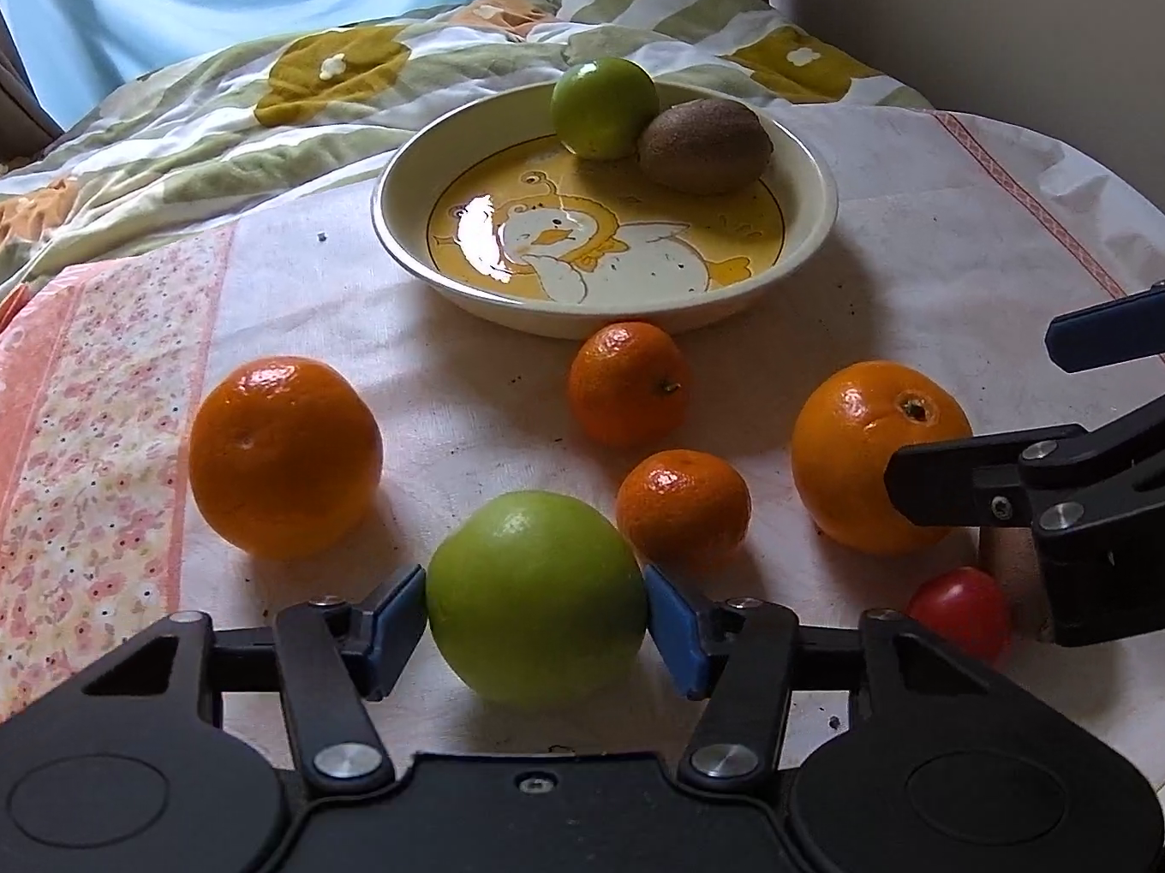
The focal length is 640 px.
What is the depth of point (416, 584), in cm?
13.4
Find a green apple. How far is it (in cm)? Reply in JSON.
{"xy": [534, 593], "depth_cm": 12.5}
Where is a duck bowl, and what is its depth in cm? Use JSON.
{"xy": [544, 241], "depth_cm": 27.0}
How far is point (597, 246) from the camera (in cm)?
26.4
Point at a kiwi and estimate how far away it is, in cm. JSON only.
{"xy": [710, 145], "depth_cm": 25.3}
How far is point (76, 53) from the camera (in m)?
1.031
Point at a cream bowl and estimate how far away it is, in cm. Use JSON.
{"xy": [486, 126], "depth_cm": 31.1}
